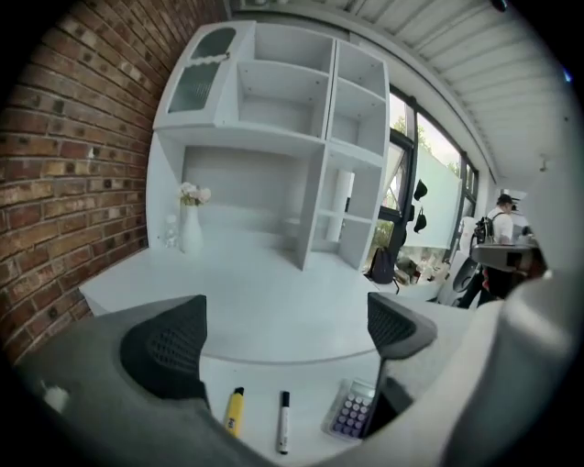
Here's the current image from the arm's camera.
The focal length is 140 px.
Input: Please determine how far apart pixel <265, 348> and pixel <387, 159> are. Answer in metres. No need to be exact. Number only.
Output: 0.8
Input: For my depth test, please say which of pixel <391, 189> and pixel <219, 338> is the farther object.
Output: pixel <391, 189>
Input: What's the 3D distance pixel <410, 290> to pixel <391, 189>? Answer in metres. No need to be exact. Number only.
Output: 1.2
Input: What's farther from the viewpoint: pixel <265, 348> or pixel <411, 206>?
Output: pixel <411, 206>
